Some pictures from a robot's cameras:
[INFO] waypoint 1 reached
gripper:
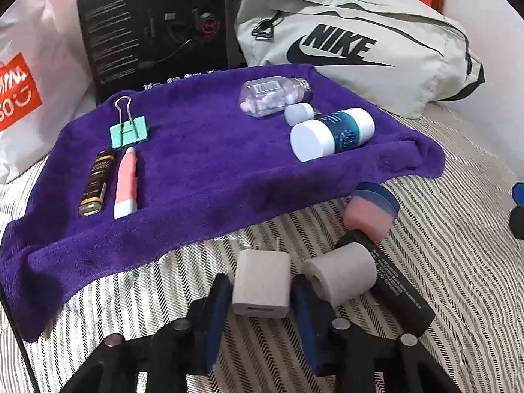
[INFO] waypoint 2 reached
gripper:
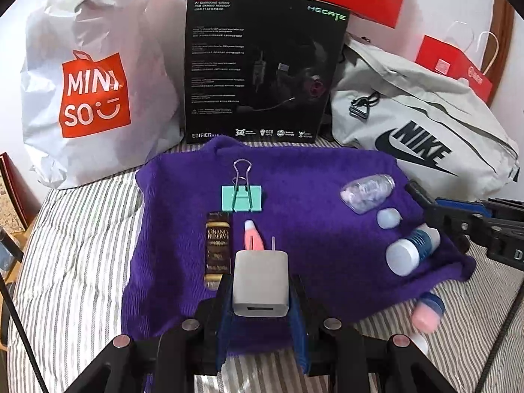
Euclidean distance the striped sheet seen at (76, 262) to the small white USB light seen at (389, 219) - 34.9 centimetres
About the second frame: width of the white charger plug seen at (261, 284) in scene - 2.5 centimetres
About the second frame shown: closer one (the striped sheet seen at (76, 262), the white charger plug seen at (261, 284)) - The white charger plug
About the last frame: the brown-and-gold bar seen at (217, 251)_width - 2.3 centimetres
